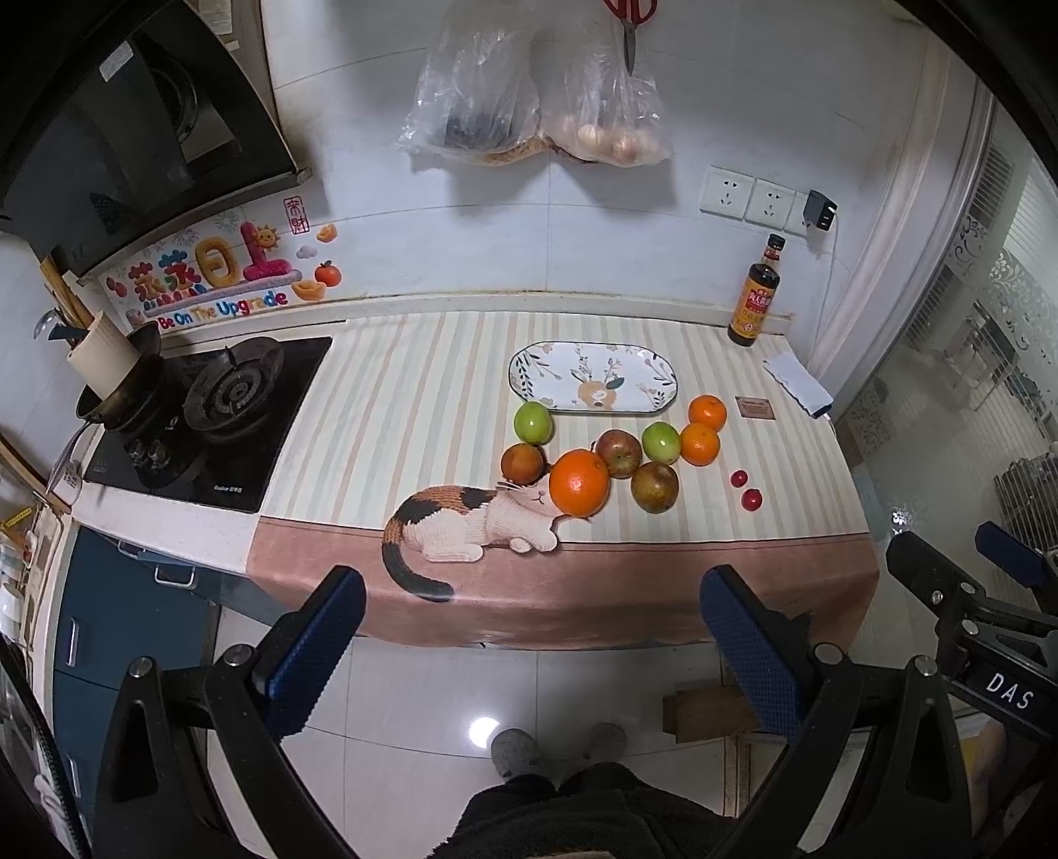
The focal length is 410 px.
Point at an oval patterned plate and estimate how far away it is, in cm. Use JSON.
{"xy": [560, 374], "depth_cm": 67.4}
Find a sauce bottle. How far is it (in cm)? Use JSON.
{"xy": [762, 281], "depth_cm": 61.8}
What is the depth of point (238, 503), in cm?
52.5
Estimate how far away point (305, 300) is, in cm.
74.9
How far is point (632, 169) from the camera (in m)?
0.531
